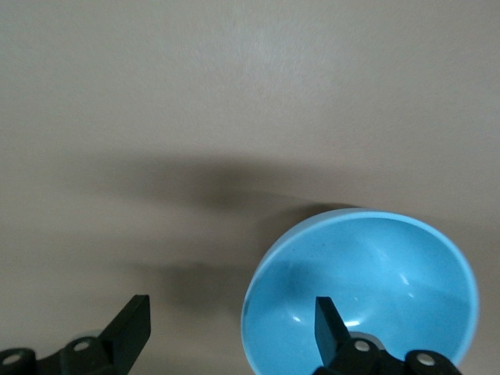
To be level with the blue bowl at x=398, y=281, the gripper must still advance 41 mm.
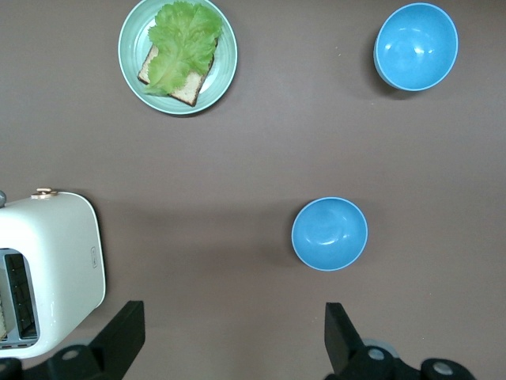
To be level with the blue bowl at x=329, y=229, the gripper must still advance 416 mm.
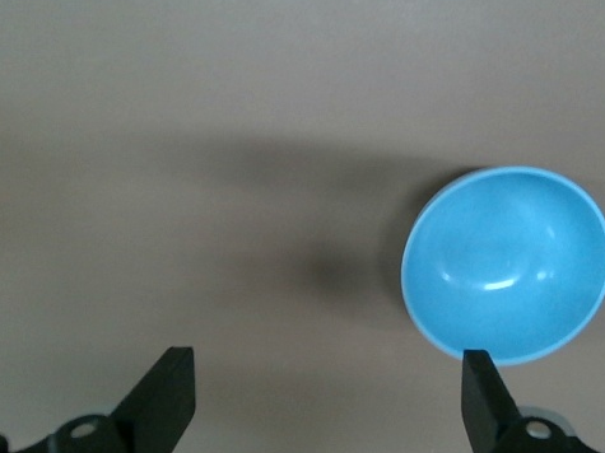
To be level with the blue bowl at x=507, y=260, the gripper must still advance 194 mm.
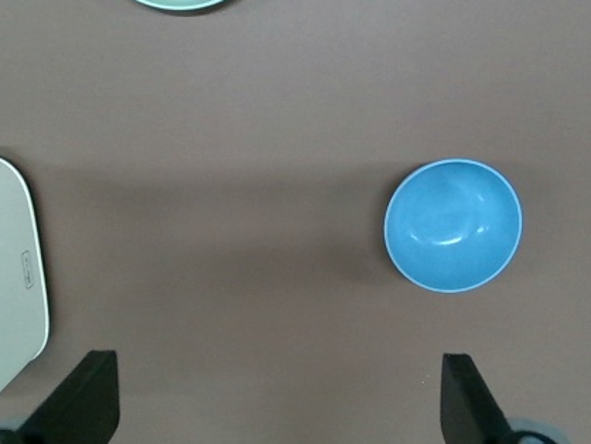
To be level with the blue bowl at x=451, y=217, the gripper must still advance 410 mm.
